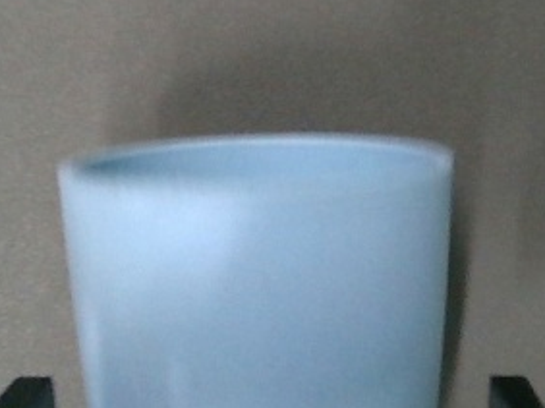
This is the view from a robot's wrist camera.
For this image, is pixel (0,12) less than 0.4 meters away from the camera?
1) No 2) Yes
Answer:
2
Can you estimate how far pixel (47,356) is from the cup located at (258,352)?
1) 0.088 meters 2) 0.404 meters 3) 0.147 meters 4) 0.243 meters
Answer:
1
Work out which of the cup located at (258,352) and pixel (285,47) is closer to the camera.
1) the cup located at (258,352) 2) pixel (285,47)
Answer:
1
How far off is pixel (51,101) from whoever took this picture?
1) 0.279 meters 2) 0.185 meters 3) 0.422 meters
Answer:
2
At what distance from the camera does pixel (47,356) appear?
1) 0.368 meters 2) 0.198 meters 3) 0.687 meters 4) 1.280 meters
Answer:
2
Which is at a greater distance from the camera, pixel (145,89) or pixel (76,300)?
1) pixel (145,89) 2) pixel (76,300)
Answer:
1
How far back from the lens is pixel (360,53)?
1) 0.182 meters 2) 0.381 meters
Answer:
1
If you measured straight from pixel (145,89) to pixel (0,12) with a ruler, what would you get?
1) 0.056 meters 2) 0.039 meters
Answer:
2
